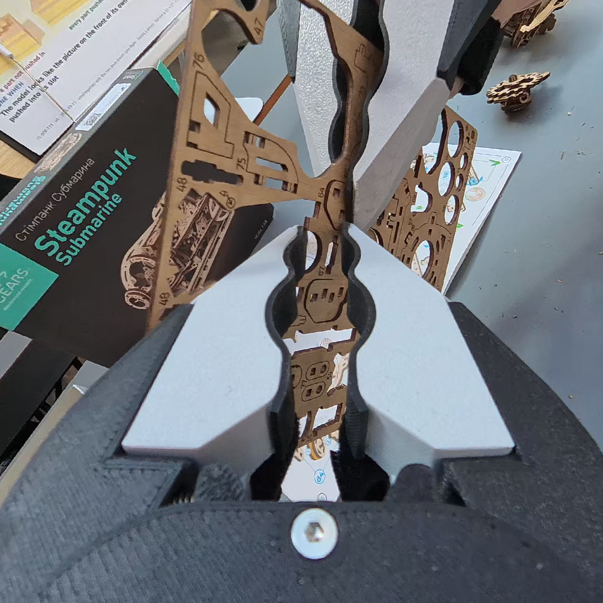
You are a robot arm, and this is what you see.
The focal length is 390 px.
Depth reading at the point at column 550, row 64?
roughly 0.318 metres
How far off is the point at column 160, row 112 from the point at column 184, row 382?
roughly 0.256 metres
Depth comparison between the point at column 255, row 81 and the point at column 184, row 382: which is farther?
the point at column 255, row 81
I'm trying to tell which is farther from the camera, the point at column 160, row 120 or the point at column 275, row 128.
the point at column 275, row 128
What is the distance between the camera and the point at column 160, row 112?
roughly 0.271 metres
Find the depth of the point at column 269, row 212.
roughly 0.386 metres
